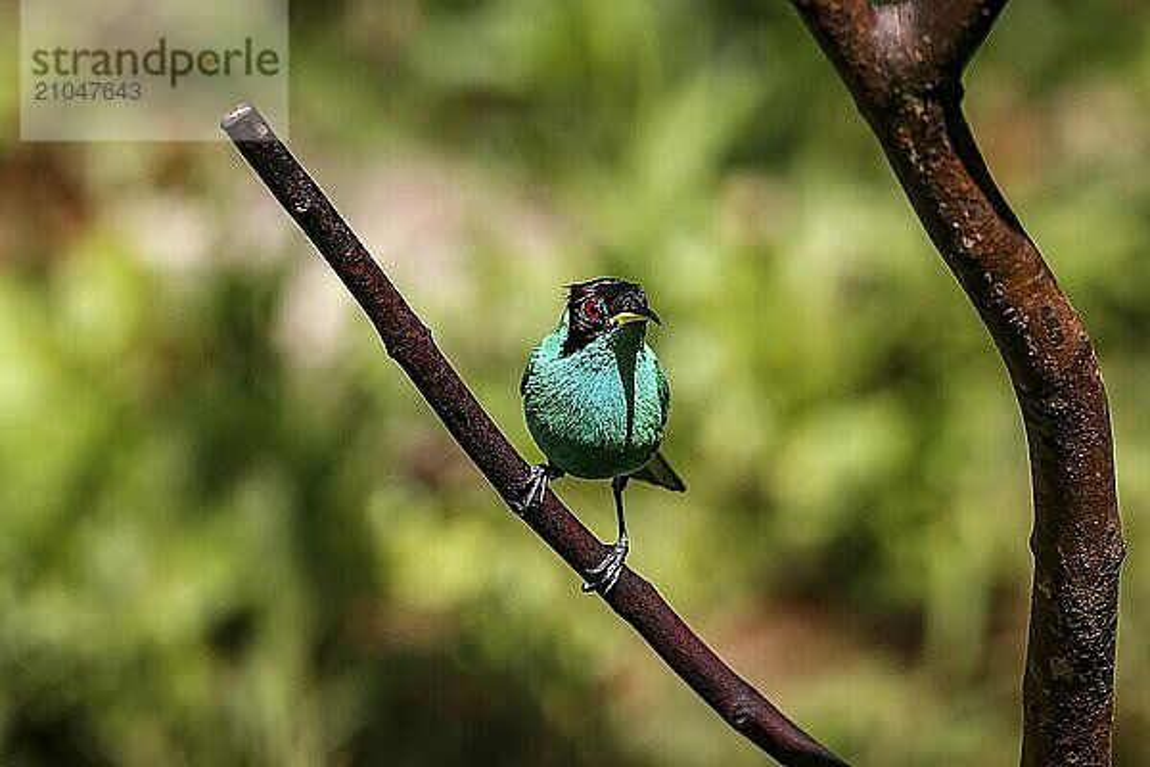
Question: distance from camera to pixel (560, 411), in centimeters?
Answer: 79.9cm

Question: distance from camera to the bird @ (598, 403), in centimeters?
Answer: 79.6cm

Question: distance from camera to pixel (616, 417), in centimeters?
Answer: 79.4cm

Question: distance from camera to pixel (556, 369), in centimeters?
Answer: 80.8cm

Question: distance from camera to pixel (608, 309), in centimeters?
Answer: 76.0cm

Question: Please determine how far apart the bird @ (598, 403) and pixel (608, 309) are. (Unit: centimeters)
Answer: 4.6cm

